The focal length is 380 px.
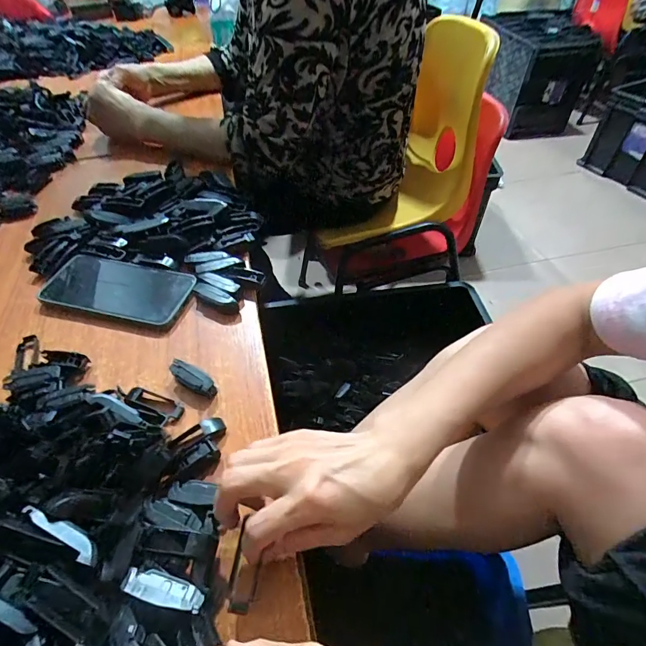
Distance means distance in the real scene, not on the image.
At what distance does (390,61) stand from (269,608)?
0.73 metres

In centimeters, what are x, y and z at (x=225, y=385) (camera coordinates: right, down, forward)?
(-9.1, 5.8, 35.8)

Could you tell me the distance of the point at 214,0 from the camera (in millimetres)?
1305

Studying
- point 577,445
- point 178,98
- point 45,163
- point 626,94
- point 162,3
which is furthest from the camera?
point 626,94

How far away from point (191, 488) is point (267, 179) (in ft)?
1.67

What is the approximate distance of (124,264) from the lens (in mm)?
457

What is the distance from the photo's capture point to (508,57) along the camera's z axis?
5.924 ft

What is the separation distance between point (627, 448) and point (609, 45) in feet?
8.04

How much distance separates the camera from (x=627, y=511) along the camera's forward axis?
245 mm

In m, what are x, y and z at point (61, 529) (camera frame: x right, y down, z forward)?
(-0.153, 0.121, 0.225)

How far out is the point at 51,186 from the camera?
23.34 inches

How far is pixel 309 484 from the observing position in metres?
0.22

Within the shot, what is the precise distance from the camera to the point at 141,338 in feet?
1.31

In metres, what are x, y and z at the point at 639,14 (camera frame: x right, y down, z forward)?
(1.551, -1.513, 1.885)

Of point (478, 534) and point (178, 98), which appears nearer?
point (478, 534)

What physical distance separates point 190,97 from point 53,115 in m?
0.26

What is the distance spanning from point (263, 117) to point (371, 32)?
0.734 feet

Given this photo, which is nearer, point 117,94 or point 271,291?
point 117,94

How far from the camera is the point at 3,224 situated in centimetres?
53.9

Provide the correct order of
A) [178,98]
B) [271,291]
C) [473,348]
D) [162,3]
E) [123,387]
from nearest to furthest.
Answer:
[473,348]
[123,387]
[178,98]
[271,291]
[162,3]

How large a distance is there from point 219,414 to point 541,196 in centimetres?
157.0

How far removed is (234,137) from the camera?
0.58m

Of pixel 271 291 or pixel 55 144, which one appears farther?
pixel 271 291
